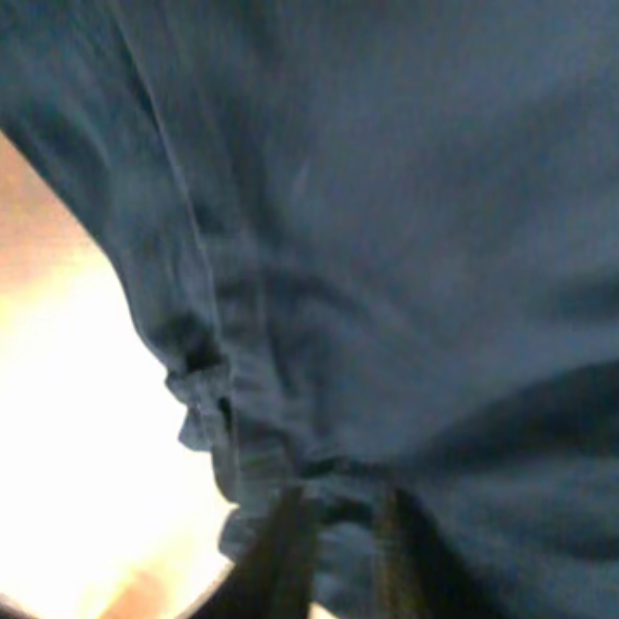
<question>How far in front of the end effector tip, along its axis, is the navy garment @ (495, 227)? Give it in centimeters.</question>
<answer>around 6.0 cm</answer>
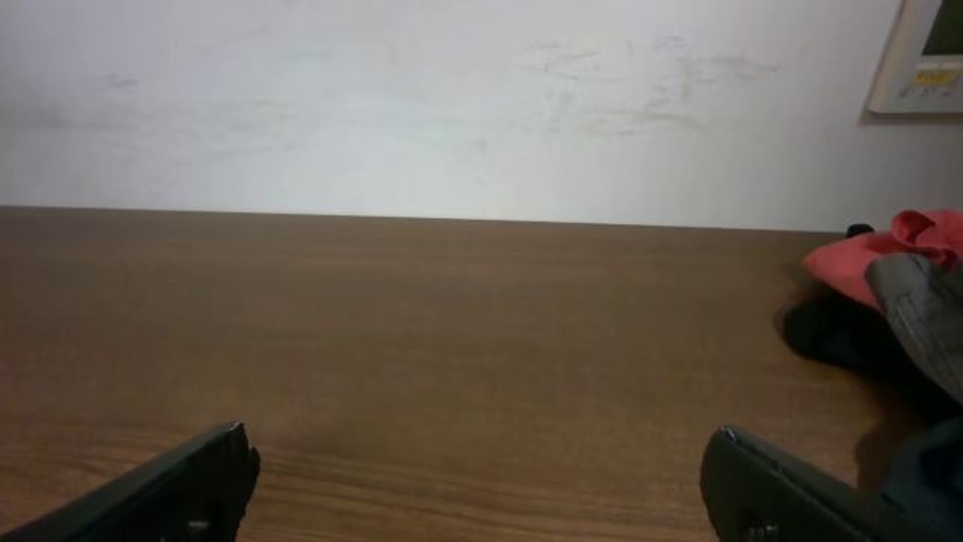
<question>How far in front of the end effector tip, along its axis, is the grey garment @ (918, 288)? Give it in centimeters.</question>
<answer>around 24.1 cm</answer>
